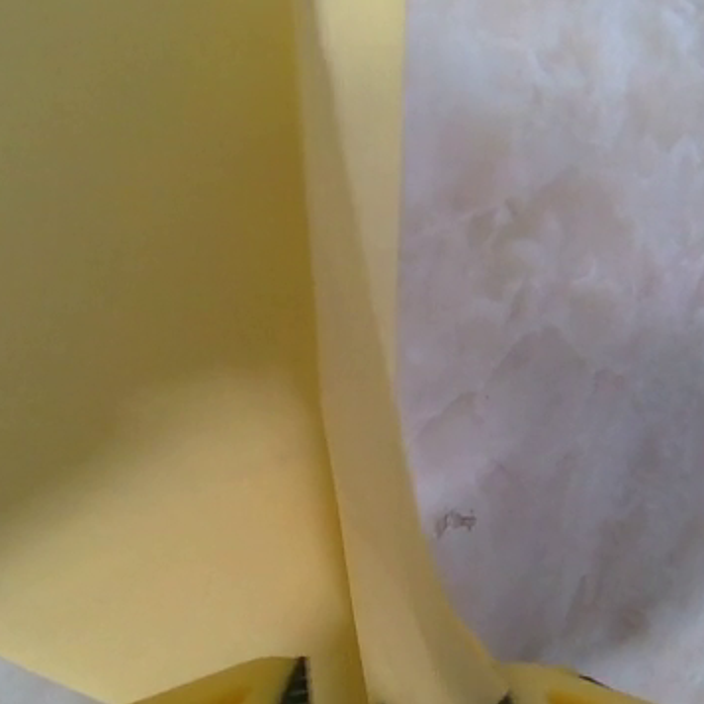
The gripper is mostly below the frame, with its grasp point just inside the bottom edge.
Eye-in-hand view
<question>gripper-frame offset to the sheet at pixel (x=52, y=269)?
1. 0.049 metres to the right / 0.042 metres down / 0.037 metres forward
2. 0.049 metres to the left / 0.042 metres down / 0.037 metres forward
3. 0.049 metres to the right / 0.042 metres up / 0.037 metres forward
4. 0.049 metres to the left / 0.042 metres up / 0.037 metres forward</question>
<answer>4</answer>
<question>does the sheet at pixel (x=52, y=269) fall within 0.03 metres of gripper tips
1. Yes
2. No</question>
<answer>2</answer>
